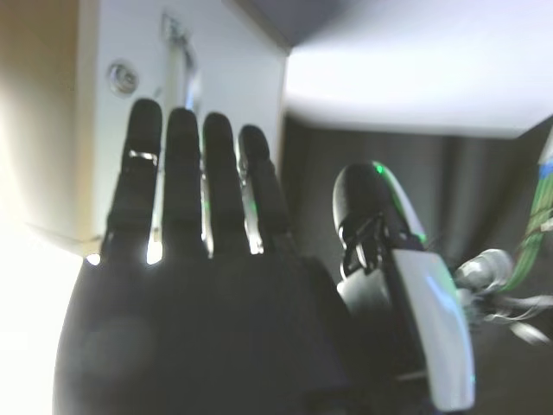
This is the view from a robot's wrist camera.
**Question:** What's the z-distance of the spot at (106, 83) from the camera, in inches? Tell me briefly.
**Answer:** The range from the camera to the spot at (106, 83) is 7.6 in.

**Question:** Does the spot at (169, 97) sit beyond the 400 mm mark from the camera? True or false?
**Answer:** False.

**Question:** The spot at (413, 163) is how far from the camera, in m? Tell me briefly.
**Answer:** From where the picture was taken, the spot at (413, 163) is about 0.743 m away.

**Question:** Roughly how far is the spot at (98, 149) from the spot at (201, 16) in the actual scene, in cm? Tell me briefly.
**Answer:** Between the spot at (98, 149) and the spot at (201, 16), the distance is 16.5 cm.

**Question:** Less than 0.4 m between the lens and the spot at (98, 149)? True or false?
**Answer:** True.

